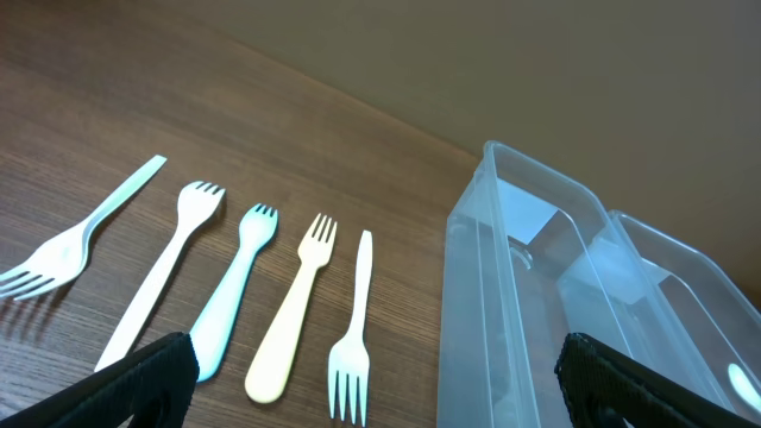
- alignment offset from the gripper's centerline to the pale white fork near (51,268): Left 18 cm / down 5 cm.
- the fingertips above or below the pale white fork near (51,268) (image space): Below.
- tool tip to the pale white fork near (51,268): 22 cm.
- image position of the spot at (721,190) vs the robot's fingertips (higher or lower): Higher.
